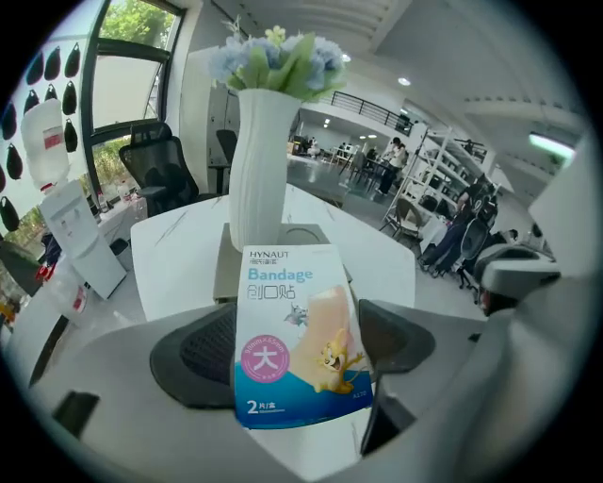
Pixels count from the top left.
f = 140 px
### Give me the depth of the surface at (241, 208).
Roughly 8.0 inches

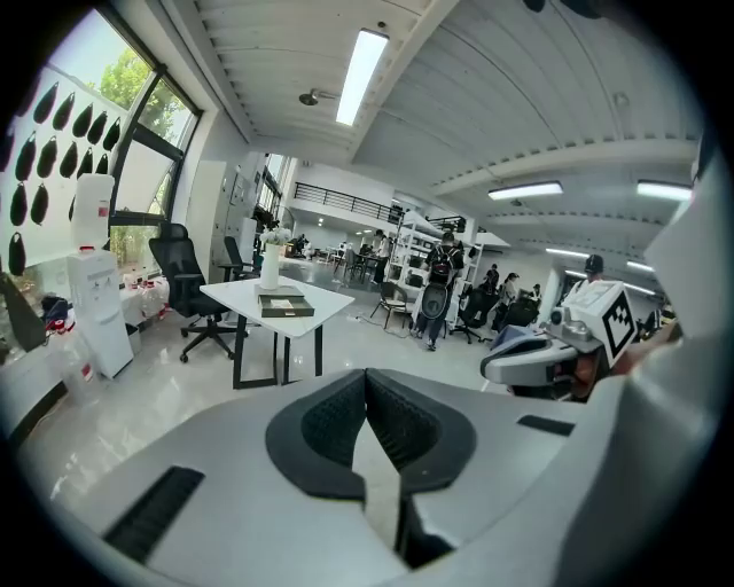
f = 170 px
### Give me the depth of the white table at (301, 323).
Roughly 27.2 inches

